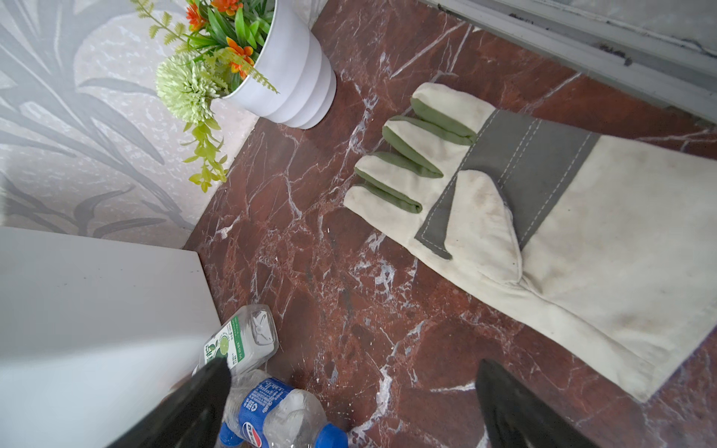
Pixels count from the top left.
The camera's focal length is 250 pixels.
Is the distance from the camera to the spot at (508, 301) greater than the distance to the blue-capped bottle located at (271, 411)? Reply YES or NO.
NO

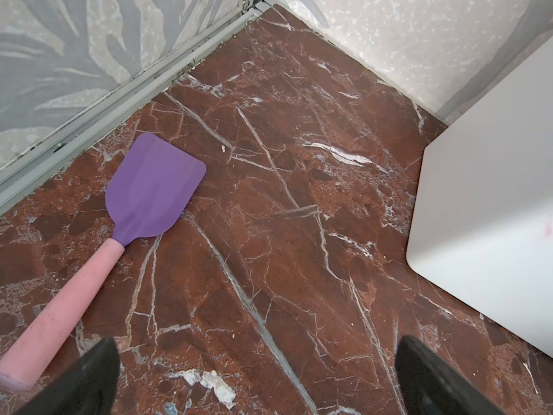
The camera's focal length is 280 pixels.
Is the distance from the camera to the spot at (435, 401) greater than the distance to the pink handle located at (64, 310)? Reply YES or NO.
NO

